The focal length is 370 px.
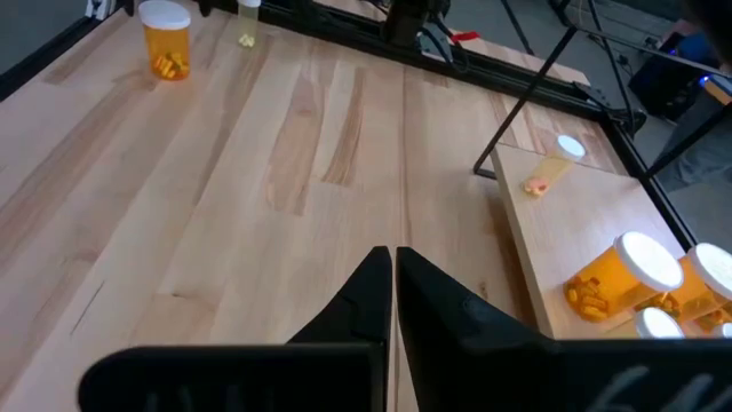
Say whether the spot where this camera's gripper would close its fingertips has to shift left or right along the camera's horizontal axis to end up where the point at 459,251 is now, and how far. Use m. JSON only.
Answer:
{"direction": "right", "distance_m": 0.080}

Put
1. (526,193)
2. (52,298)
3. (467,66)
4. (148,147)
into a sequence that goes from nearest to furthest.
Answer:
(52,298) < (148,147) < (526,193) < (467,66)

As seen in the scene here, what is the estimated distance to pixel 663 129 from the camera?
9.347 feet

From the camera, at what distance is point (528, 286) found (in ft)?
0.997

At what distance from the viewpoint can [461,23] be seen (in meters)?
3.177

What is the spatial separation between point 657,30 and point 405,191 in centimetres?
534.4

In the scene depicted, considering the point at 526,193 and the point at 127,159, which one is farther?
the point at 526,193

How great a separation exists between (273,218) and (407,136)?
0.675 feet

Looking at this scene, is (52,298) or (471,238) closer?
(52,298)

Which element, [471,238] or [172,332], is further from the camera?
[471,238]

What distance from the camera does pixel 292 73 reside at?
0.468 meters

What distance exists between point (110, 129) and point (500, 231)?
15.28 inches

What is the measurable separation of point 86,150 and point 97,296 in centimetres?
14.1

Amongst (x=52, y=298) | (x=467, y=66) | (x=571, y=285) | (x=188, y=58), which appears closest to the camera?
(x=52, y=298)

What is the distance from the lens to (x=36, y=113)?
322 mm

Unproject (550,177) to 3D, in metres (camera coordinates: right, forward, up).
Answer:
(0.176, 0.350, 0.024)

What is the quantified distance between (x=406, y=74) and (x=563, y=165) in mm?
287

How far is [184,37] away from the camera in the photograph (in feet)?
1.225

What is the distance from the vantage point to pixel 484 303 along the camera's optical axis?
0.071 metres

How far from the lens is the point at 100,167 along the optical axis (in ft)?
1.000

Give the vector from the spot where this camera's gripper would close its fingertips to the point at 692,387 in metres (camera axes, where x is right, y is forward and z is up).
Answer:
(0.020, -0.074, 0.001)

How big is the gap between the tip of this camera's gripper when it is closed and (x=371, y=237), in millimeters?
229

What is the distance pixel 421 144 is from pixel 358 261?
0.627ft

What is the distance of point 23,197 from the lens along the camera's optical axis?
27.1 cm

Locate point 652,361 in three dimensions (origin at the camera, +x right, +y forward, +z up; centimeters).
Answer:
(2.7, 3.4, -1.5)

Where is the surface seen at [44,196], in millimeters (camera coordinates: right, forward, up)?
(-241, 276, 5)

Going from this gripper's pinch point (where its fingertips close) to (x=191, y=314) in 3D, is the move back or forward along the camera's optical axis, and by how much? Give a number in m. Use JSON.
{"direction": "forward", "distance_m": 0.143}
